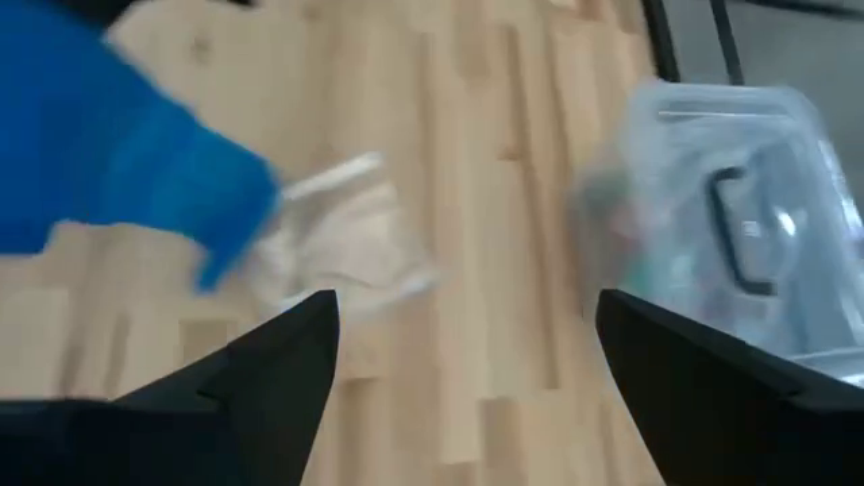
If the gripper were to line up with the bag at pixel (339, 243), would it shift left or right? My answer: left.
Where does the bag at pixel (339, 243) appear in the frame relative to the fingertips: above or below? The bag at pixel (339, 243) appears above the fingertips in the frame.
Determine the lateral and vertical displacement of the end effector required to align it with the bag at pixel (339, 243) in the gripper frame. It's 99 millimetres left and 96 millimetres down.
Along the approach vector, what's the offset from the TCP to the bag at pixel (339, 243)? 298 millimetres more.
